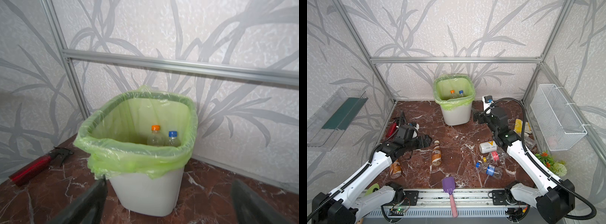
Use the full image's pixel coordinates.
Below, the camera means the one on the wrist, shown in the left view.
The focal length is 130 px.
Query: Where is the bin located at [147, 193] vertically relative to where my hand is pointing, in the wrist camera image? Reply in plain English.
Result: The vertical component of the bin located at [147, 193]'s offset from the gripper axis, in the wrist image, is 22.3 centimetres down.
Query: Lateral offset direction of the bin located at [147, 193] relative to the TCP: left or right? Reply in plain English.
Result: Relative to my fingers, the bin located at [147, 193] is on my left.
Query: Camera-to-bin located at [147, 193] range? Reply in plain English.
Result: From the viewpoint of this photo, the bin located at [147, 193] is 31.5 centimetres away.
